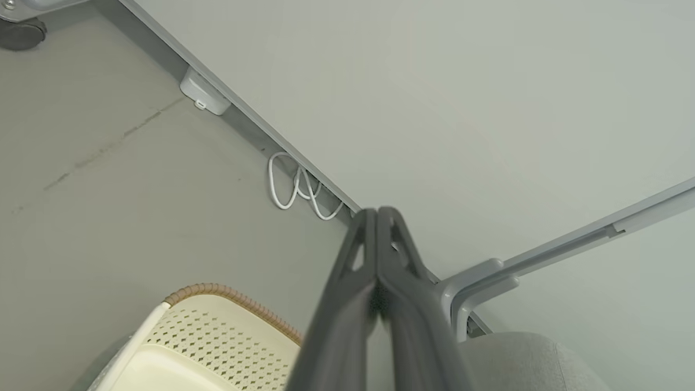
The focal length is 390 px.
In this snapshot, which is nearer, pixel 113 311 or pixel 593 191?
pixel 113 311

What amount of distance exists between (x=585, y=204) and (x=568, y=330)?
1.491ft

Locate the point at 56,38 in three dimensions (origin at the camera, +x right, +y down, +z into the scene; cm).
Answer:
(-45.1, -24.4, 62.2)

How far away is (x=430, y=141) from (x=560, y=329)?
0.698m

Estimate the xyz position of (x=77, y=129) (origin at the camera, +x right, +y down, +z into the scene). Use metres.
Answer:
(-0.384, -0.095, 0.577)

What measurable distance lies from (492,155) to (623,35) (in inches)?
11.34

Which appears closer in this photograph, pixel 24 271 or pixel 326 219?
pixel 24 271

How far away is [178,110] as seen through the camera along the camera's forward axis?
73.0 centimetres

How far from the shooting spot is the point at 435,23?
0.599 metres

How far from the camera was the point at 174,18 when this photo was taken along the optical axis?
0.676 meters

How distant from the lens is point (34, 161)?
1.700ft

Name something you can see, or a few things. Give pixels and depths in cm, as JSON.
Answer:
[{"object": "basket", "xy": [216, 329], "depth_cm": 47.3}, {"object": "partition caster", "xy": [14, 31], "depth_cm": 54.0}]

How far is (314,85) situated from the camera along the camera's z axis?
0.704 m

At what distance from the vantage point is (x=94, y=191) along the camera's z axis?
0.553m

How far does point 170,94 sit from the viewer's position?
736 mm

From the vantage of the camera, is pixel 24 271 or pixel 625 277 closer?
pixel 24 271

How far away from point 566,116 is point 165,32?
72.4 cm

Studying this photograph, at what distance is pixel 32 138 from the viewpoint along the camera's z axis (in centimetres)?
52.9
